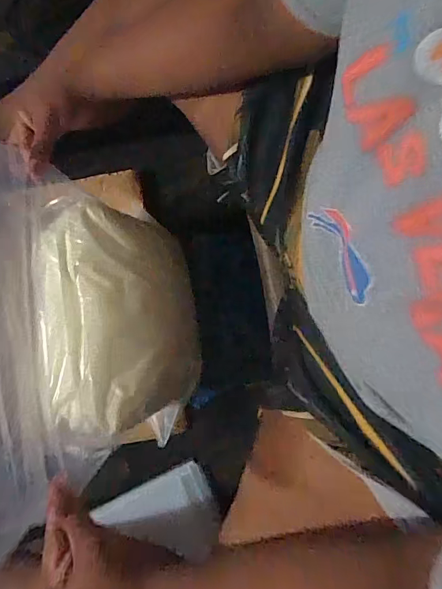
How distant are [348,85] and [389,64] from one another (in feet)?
0.124

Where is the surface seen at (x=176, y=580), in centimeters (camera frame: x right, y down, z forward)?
(-4.5, 23.7, 40.6)

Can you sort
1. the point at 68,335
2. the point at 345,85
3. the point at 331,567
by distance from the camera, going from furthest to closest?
the point at 68,335 > the point at 331,567 > the point at 345,85

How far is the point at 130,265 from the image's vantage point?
0.507 meters

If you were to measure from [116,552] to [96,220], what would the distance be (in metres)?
0.347

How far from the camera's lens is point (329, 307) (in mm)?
389

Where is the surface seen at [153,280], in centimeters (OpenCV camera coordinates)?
(-9.1, -2.5, 52.1)

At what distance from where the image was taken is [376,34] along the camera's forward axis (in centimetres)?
22.4

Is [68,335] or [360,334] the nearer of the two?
[360,334]

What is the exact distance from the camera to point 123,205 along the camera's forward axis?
703mm

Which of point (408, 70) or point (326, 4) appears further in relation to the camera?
point (326, 4)

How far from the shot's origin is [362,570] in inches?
14.47

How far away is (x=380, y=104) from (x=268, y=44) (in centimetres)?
20.4

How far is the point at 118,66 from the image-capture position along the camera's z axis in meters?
0.434

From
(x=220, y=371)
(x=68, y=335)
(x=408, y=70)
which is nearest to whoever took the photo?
(x=408, y=70)

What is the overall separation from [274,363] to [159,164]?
0.426m

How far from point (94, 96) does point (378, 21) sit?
0.340 metres

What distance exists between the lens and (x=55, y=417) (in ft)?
1.622

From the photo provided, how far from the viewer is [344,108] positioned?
275 mm

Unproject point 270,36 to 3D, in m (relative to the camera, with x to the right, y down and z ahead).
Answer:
(0.050, -0.264, 0.381)

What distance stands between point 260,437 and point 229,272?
27.5cm

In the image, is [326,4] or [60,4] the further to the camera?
[60,4]

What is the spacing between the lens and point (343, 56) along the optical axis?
260mm
